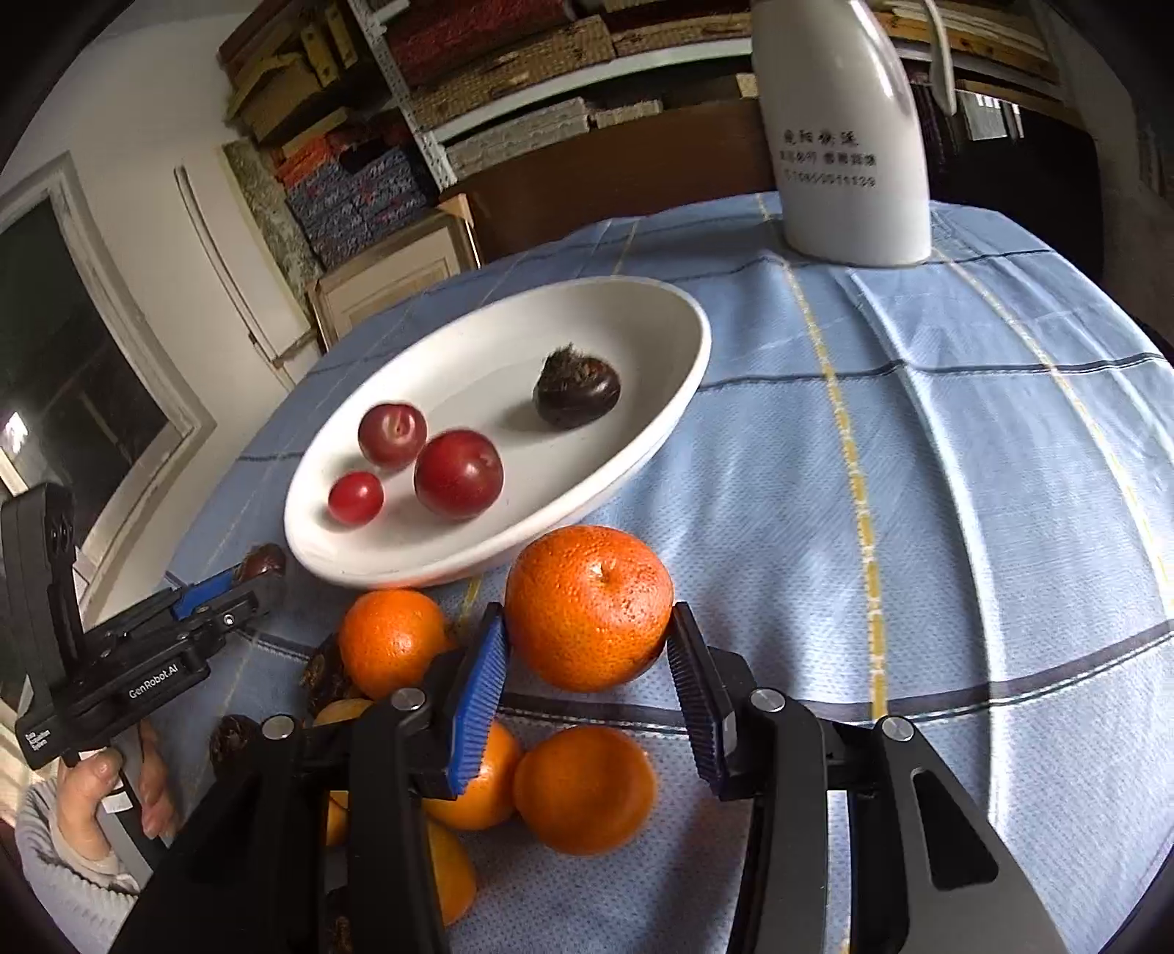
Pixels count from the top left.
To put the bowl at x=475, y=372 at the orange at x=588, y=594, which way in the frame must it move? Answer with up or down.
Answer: down
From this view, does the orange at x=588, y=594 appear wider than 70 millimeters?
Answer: no
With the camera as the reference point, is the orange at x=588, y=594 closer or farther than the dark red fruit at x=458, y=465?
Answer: closer
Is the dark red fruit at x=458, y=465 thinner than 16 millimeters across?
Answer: no
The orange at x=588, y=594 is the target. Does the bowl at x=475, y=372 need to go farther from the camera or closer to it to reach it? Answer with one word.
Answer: closer
